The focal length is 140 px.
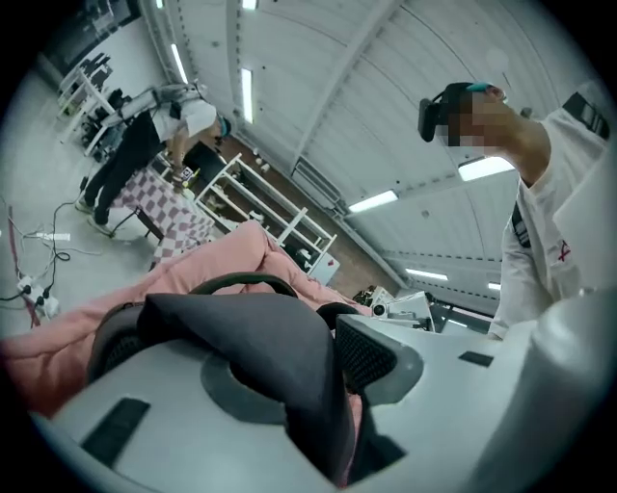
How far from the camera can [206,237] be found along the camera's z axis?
140.5 cm

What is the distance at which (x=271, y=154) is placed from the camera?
363.9 centimetres

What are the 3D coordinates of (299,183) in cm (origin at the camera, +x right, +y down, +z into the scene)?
(-29.3, -162.6, 375.5)

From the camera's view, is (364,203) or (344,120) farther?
(364,203)

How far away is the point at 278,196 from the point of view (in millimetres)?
3299

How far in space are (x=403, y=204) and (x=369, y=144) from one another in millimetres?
1296

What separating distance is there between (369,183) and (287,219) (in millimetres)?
2148

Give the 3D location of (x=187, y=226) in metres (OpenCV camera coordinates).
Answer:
(-0.924, -0.127, 0.906)

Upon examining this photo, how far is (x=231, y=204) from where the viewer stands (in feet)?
9.45

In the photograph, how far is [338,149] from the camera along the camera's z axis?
2.40 m

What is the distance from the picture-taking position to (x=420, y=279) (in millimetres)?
4359

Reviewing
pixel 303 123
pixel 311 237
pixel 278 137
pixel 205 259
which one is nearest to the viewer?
pixel 205 259

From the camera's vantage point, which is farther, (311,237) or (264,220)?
(311,237)

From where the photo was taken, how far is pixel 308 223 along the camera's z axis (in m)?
3.52

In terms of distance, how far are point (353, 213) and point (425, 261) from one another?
2.24 meters

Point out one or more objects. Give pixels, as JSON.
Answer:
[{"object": "grey-black shoulder strap", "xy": [252, 338]}]

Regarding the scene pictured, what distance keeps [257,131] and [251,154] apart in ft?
2.13

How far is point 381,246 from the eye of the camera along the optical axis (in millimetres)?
4457
